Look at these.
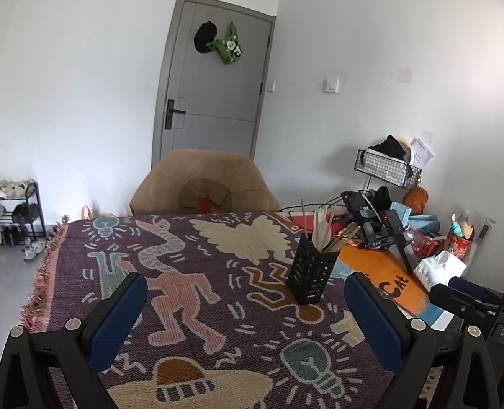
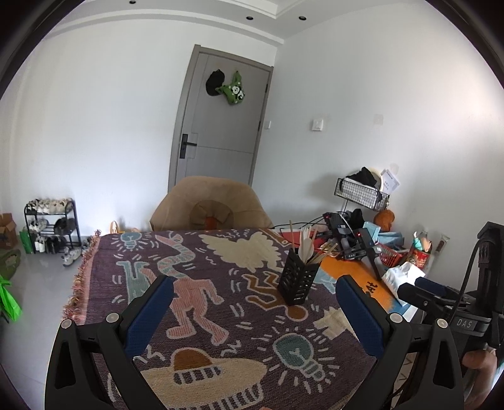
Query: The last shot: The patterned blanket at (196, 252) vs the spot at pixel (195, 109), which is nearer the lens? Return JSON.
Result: {"result": "patterned blanket at (196, 252)"}
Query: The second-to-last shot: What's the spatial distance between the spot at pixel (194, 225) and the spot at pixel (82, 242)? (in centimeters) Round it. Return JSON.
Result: {"result_cm": 32}
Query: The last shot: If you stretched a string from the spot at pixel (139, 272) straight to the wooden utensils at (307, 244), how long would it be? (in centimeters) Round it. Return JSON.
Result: {"result_cm": 42}
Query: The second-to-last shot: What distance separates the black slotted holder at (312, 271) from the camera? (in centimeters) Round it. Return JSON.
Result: {"result_cm": 40}
